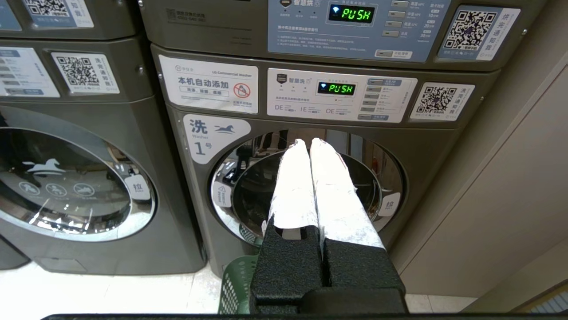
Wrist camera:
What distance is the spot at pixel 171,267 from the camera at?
about 114.9cm
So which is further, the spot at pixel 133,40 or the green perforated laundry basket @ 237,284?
the green perforated laundry basket @ 237,284
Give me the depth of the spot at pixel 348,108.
about 57.7cm
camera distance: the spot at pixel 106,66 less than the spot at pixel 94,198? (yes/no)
yes
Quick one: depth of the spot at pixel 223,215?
about 85.3cm
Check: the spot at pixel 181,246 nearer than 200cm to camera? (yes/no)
yes
